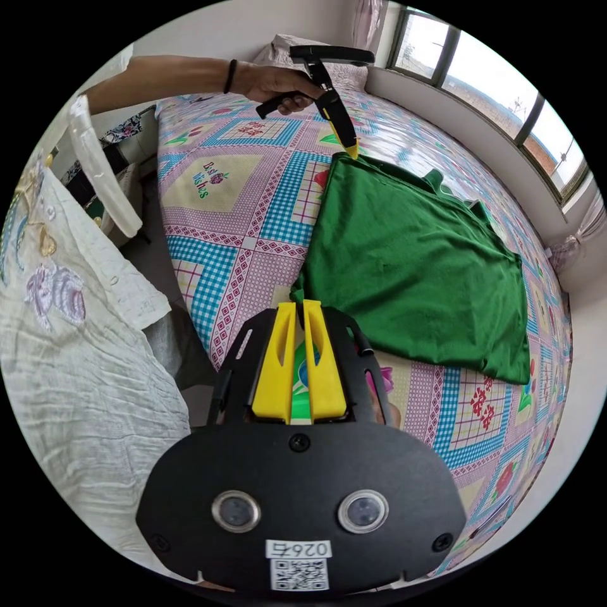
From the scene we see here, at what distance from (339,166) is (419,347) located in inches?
13.07

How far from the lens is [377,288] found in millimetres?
203

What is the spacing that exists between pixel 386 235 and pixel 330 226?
0.273 feet

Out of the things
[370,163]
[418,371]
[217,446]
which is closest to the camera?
[217,446]

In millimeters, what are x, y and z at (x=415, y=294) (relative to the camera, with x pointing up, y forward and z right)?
(15, 208, 146)

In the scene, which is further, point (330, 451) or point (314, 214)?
point (314, 214)

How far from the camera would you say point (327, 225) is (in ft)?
0.737

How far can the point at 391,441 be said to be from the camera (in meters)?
0.042

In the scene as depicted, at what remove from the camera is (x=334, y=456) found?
41mm

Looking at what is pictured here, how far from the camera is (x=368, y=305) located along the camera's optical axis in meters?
0.199

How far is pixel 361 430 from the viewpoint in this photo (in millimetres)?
46

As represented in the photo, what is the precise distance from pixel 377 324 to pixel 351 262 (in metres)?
0.082

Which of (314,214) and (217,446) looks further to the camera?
(314,214)

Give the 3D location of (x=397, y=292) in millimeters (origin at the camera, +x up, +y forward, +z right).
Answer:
(18, 207, 117)

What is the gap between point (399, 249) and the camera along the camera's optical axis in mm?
225

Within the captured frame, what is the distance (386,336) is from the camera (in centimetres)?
19.1

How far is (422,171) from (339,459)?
61.9 centimetres

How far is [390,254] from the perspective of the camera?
0.221 meters

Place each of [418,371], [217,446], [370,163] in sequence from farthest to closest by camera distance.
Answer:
[370,163] → [418,371] → [217,446]

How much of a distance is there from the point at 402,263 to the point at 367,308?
0.088m

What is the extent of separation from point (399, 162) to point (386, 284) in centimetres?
42.8

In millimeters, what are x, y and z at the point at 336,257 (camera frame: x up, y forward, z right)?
(61, 211, 39)

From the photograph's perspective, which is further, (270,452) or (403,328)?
(403,328)
